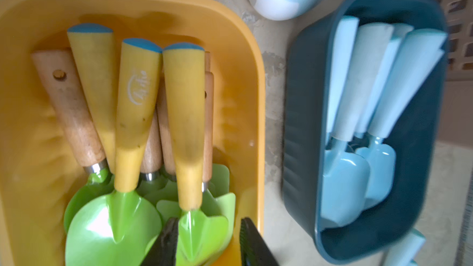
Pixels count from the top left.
- the yellow plastic bin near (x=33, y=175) depth from viewpoint: 12 centimeters.
- side offset from the fingertips to the yellow plastic bin: Left 12 centimeters.
